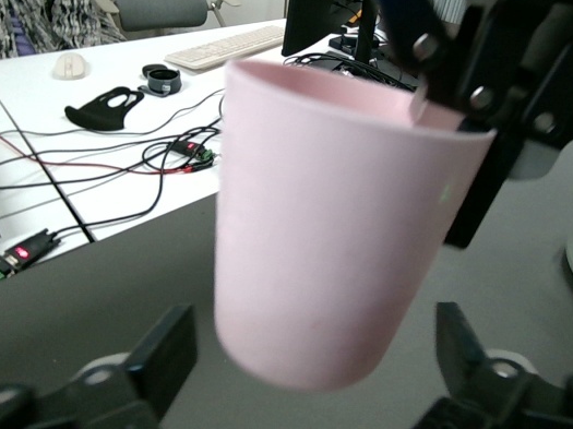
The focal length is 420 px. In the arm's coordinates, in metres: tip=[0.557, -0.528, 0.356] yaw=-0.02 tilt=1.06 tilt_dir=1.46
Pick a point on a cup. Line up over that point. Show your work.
Cup: at (342, 193)
Spot straight below the gripper: (317, 331)
Gap right in the picture ≈ -0.002 m
Gap up in the picture ≈ -0.007 m, ignoring height (the point only appears above the landing spot because of the viewpoint)
Picture right, in the arm's axes = (cos(yaw), sin(yaw)) = (cos(-0.02), sin(-0.02)) = (1.000, -0.020)
Picture up, in the arm's axes = (-sin(yaw), cos(yaw)) = (0.020, 1.000)
Move = gap right × picture right + gap up × picture up = -0.002 × (1.000, -0.020) + (-0.007) × (0.020, 1.000) = (-0.002, -0.007) m
New position = tip + move = (0.557, -0.528) + (-0.002, -0.007) = (0.555, -0.535) m
Distance to move = √((-0.002)² + (-0.007)²) = 0.007 m
Lined up already (within 0.02 m)? 0.007 < 0.02, so yes
